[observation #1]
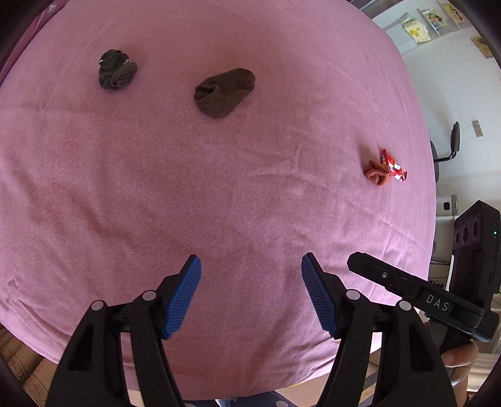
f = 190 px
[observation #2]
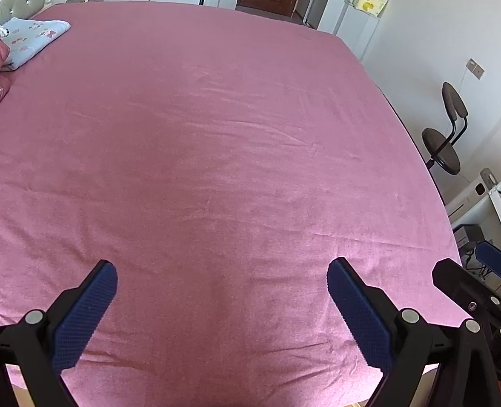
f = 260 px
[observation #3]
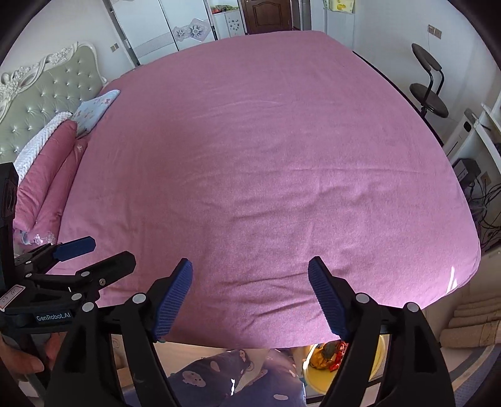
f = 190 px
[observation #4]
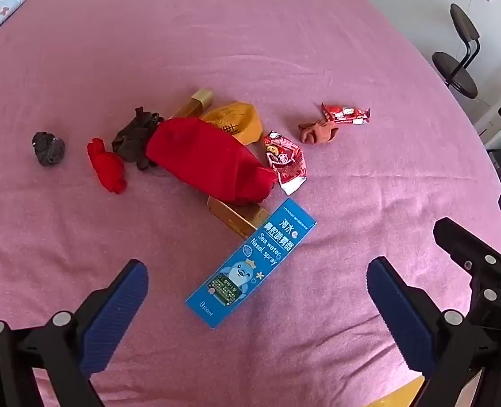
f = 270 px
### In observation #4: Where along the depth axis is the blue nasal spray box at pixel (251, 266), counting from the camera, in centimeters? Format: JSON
{"estimate_cm": 30.4}

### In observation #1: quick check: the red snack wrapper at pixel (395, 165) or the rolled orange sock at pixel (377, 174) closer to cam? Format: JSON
{"estimate": "rolled orange sock"}

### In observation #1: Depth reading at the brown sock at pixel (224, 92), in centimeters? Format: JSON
{"estimate_cm": 21.7}

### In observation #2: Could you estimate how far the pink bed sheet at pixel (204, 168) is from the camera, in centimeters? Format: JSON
{"estimate_cm": 60.2}

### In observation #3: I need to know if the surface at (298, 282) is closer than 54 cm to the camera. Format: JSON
{"estimate": true}

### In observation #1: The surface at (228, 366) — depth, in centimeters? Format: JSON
{"estimate_cm": 20.9}

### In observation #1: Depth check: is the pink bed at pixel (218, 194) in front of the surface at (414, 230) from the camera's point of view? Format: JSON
{"estimate": true}

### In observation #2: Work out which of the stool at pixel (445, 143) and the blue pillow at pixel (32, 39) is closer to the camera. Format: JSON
{"estimate": "blue pillow"}

